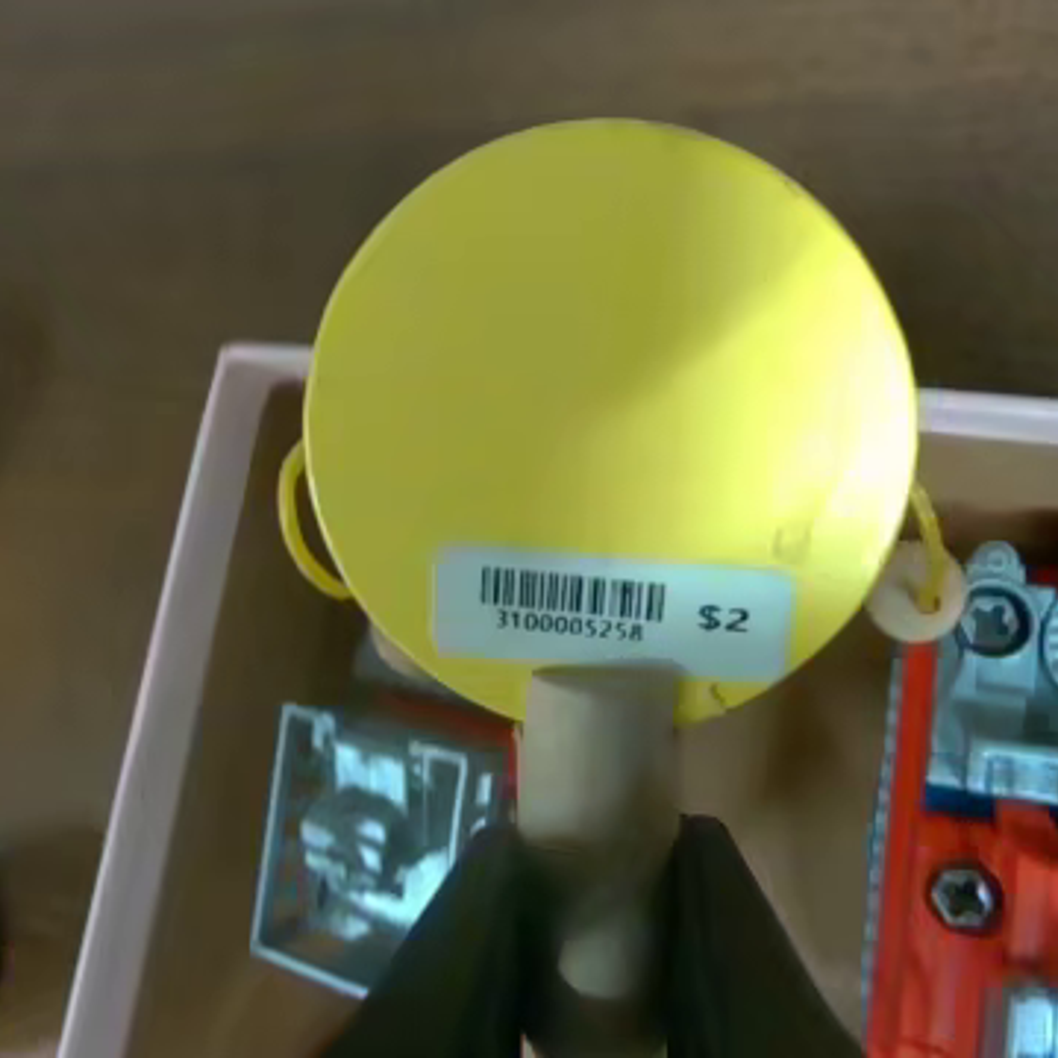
Could you tell me how long the white barcode sticker near column 551, row 606 is in the real world? Measure in cm. Format: JSON
Answer:
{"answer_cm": 3.1}
Looking at this photo, what's the depth of the white barcode sticker near column 551, row 606? Measure in cm. Format: JSON
Answer:
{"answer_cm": 8.2}
